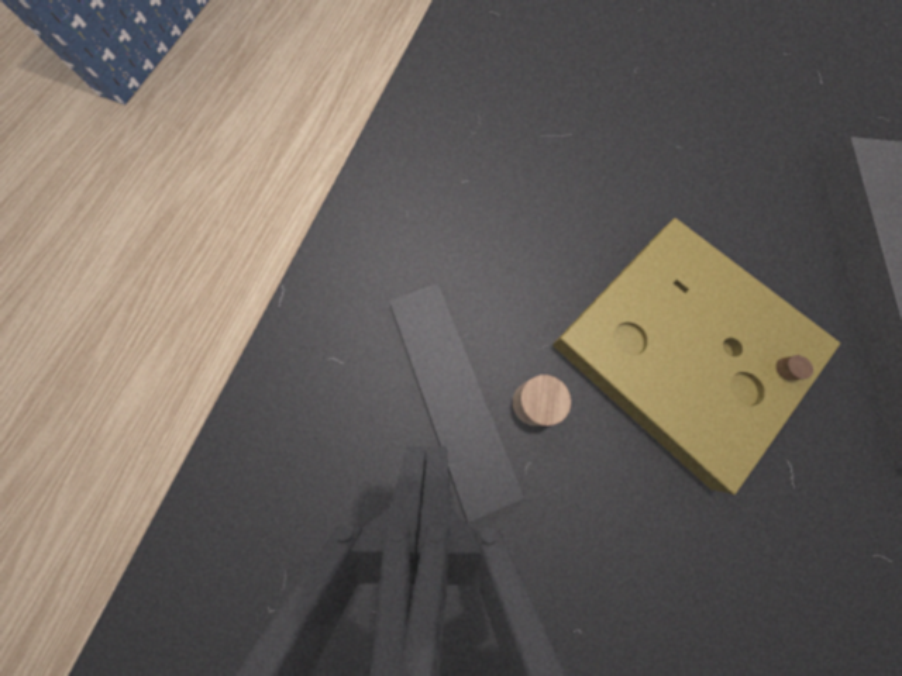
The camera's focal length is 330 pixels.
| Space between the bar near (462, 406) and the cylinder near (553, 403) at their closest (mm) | 14 mm |
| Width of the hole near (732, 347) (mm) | 11 mm |
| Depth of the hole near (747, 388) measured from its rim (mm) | 4 mm |
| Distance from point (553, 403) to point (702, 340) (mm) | 95 mm |
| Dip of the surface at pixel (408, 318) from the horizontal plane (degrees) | 0° |
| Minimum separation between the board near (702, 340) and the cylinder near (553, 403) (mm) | 21 mm |
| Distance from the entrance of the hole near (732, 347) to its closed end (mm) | 7 mm |
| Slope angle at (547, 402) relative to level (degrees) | 0° |
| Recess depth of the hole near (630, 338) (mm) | 4 mm |
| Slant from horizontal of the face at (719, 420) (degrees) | 0° |
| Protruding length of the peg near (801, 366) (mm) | 7 mm |
